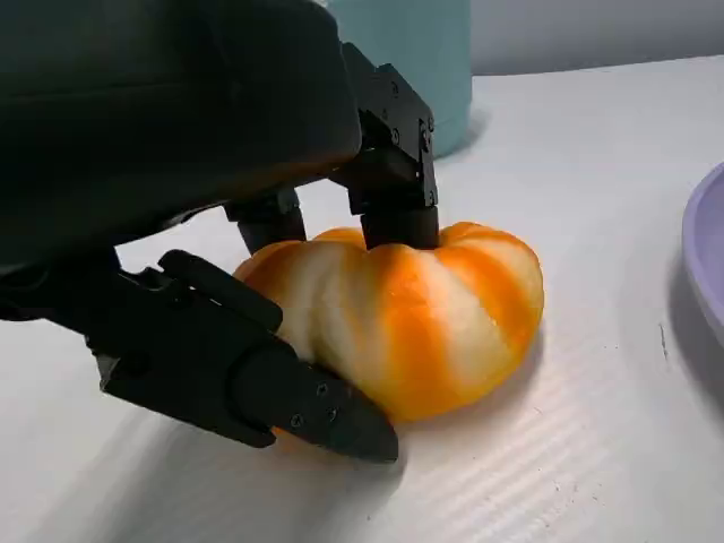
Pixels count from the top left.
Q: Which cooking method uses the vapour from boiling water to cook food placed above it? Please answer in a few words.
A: Steaming
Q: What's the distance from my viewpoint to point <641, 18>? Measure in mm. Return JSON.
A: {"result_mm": 313}
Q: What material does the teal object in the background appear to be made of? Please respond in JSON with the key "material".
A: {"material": "plastic"}
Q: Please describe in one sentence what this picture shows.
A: A black robotic hand grips a rounded, segmented orange and cream object on a white surface, with part of a purple item at the right and a teal object in the background.
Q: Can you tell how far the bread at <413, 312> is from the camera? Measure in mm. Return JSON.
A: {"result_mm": 116}
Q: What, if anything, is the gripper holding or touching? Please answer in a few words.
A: A rounded, bread-like orange and cream object
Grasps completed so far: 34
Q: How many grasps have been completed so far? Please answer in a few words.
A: 34 grasps
